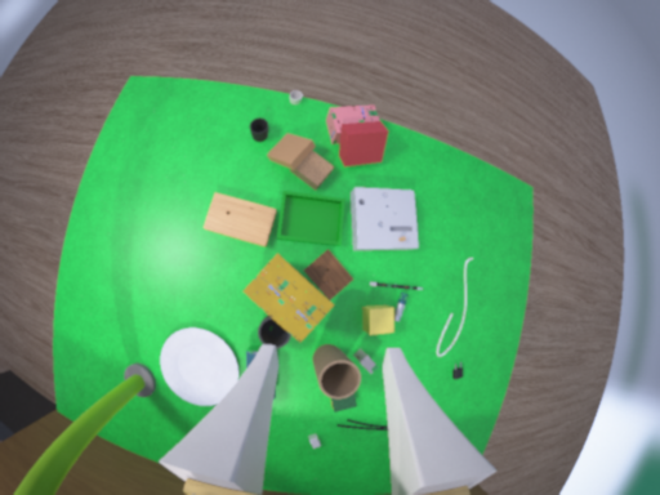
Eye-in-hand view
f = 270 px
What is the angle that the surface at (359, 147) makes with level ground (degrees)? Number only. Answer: 62
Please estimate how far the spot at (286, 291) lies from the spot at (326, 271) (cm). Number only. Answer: 23.8
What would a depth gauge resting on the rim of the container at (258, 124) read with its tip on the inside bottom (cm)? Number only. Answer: 4.7
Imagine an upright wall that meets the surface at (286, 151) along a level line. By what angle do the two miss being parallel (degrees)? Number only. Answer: 55
